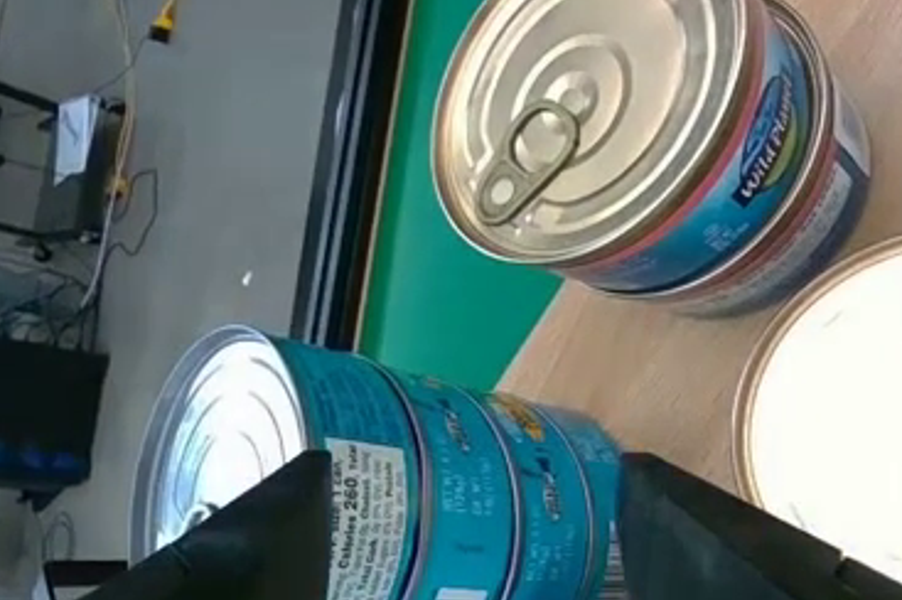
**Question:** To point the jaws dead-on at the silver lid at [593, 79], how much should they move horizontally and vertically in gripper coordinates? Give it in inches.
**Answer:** 1.3 in to the right / 2.1 in up

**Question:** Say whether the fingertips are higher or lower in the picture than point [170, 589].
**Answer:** higher

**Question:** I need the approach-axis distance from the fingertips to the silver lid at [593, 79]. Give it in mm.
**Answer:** 91 mm

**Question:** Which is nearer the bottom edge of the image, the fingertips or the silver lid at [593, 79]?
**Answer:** the fingertips

